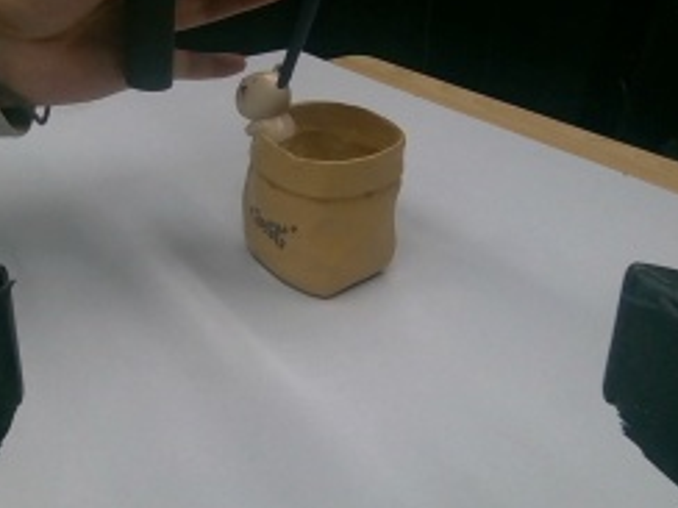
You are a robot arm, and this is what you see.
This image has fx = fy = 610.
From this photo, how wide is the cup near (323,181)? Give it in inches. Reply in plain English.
Measured across, the cup near (323,181) comes to 2.9 inches.
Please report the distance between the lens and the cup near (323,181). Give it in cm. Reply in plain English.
The camera sees the cup near (323,181) at a depth of 27.1 centimeters.
